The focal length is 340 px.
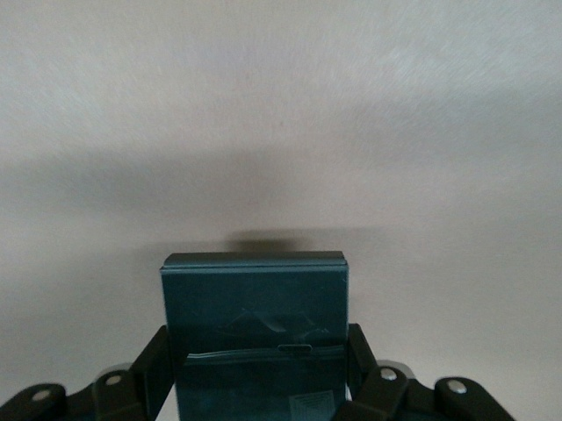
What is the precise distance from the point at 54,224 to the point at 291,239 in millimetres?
122

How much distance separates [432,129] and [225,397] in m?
0.150

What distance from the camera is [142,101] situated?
157mm

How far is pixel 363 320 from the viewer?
0.186 meters

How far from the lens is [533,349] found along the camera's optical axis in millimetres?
190

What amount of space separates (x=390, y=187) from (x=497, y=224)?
0.195ft

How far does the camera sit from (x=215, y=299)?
12.9 cm

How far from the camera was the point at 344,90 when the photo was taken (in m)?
0.155

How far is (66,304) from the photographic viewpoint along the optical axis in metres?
0.185

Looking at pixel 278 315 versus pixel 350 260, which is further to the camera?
pixel 350 260

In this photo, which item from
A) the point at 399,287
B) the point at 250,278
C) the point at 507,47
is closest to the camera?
the point at 250,278

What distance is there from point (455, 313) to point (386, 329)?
0.125ft

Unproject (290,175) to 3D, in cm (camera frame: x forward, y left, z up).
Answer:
(16.6, -0.3, 1.8)

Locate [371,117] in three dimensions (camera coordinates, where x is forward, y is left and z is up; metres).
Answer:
(0.158, -0.041, 0.044)

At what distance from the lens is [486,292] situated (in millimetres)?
181

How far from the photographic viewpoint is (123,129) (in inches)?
6.33

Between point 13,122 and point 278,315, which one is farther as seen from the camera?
point 13,122

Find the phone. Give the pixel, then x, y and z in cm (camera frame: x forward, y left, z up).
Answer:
[255,306], at (13.0, 1.1, -3.6)
